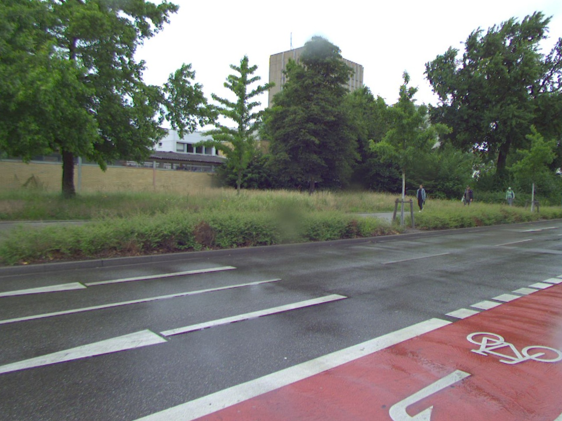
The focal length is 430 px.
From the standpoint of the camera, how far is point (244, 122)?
2419cm

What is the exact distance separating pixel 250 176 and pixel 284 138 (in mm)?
5489

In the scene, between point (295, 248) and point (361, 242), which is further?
point (361, 242)

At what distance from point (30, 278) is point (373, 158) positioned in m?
32.5

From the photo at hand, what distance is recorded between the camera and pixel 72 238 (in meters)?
8.76

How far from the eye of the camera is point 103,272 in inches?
317

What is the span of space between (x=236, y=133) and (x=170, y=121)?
4.56m

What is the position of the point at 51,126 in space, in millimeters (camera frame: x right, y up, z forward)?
(-6937, 2461, 13182)

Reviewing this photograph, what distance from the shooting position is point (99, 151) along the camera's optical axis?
18.4m

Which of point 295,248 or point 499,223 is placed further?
point 499,223

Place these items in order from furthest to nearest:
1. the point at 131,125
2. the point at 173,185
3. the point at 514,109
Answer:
the point at 514,109
the point at 173,185
the point at 131,125

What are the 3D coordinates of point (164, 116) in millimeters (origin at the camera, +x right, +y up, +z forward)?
(-5482, 4257, 20390)

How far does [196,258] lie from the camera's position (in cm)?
979

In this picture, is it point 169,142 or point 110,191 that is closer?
point 110,191

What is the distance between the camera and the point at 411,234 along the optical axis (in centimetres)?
1560

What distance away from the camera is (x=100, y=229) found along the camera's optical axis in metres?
9.14

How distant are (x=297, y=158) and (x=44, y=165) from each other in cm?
1568

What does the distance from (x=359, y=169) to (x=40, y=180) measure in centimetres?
2478

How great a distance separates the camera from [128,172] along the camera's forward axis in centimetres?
3024

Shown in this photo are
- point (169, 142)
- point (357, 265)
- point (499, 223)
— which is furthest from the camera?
point (169, 142)

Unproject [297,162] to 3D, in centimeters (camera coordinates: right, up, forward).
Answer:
(108, 308, 2878)

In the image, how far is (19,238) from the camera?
8197mm

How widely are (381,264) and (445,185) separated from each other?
29971 mm
